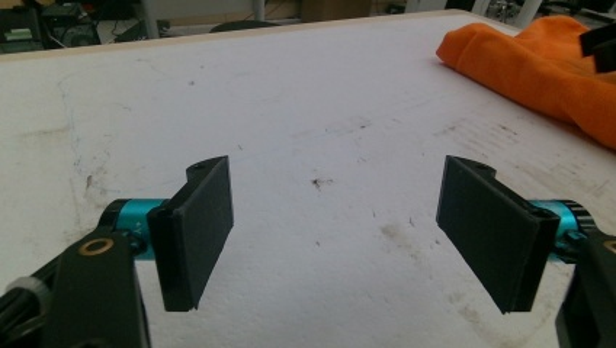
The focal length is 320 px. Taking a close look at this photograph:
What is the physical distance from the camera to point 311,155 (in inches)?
8.33

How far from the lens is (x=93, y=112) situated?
224mm

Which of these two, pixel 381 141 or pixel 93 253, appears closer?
pixel 93 253

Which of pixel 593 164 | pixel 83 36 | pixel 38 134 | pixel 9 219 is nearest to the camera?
pixel 9 219

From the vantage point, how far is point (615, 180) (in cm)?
22.4

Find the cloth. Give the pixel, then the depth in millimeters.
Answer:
(539, 65), 275 millimeters

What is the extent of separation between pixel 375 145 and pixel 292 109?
0.241 ft

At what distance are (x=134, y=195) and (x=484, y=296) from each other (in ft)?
0.605

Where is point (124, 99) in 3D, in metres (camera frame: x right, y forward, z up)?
(-0.141, 0.241, 0.058)

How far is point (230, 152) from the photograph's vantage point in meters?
0.206

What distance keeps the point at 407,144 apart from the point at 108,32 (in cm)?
237.9

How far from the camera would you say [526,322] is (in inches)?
5.47

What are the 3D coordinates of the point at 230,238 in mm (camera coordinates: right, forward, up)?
(-39, 156, -32)

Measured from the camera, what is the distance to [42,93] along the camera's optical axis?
235mm

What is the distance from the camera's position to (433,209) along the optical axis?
0.607ft

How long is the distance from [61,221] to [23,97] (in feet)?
0.456

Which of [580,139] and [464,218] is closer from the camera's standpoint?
[464,218]

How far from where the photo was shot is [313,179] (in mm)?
195
